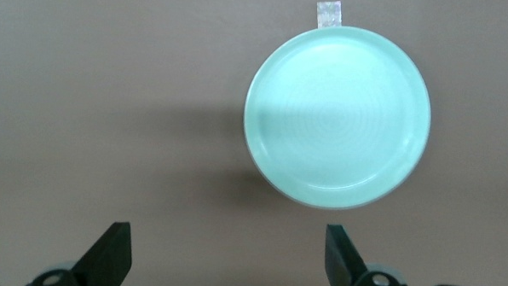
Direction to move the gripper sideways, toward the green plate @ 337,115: right.
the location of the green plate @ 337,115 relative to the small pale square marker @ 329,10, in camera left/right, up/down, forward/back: 1 cm right, 11 cm down and 1 cm forward
